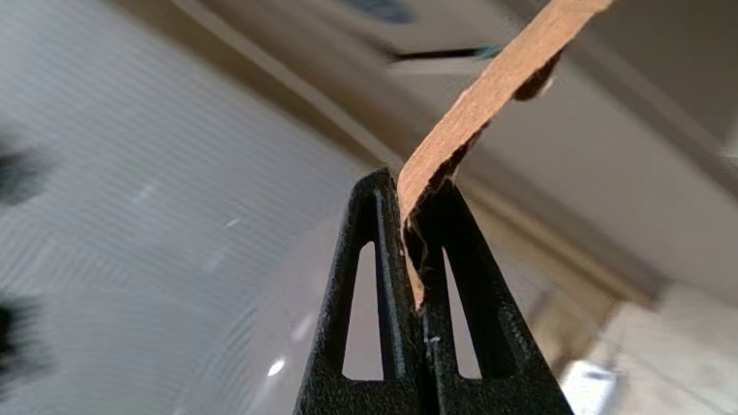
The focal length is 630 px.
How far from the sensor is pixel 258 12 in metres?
0.718

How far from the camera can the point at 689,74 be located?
1.256ft

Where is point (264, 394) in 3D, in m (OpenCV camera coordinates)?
(-0.151, 0.267, 0.894)

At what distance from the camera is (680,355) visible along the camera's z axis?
0.878 m

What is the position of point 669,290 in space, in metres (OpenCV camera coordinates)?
(0.446, 0.124, 0.947)

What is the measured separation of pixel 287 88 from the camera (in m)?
0.814

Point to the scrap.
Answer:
[533,42]

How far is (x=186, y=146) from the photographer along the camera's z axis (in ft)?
2.616

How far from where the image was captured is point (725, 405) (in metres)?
0.790

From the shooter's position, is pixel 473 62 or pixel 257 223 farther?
pixel 257 223

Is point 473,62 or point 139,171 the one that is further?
point 139,171

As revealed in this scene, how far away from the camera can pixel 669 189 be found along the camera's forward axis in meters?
0.493

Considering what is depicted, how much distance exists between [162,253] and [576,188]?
1.703 feet

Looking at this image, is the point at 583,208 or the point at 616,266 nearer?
the point at 583,208

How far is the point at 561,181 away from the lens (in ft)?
2.319

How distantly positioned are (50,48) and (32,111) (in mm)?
79

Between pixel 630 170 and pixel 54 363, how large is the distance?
2.393 feet

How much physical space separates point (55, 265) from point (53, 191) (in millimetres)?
96
